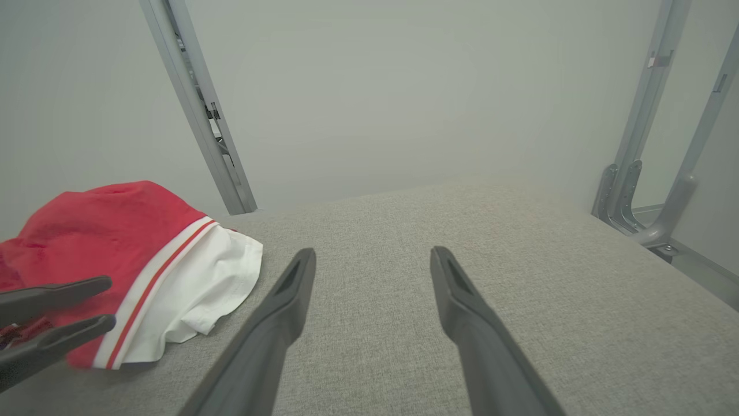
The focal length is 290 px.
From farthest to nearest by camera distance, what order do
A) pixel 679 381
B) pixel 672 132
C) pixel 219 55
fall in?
pixel 672 132 > pixel 219 55 > pixel 679 381

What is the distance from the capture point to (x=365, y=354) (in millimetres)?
198

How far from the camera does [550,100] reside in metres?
0.657

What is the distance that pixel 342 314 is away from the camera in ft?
0.750

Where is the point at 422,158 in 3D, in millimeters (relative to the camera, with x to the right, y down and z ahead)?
(137, -120, 704)

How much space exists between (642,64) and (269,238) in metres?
0.882

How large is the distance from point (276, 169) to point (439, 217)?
0.467m

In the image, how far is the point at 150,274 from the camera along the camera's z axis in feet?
0.726

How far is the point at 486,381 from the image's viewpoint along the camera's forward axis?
0.061 metres

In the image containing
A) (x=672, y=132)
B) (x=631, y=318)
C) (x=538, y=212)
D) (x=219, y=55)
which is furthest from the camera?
(x=672, y=132)

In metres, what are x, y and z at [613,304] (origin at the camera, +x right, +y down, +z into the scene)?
(0.192, 0.075, 0.216)

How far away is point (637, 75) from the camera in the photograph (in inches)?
25.21

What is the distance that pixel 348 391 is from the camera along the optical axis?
6.96 inches

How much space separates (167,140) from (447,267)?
0.722m

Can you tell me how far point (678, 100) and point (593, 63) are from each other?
0.771ft

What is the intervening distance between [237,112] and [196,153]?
135 mm

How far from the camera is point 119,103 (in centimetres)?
57.5

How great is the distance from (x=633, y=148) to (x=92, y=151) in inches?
50.86

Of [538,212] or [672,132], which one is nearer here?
[538,212]

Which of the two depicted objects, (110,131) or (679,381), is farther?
(110,131)

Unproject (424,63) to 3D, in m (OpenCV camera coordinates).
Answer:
(0.122, -0.303, 0.602)

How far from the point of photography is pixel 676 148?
666 millimetres

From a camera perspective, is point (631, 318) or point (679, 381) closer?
point (679, 381)
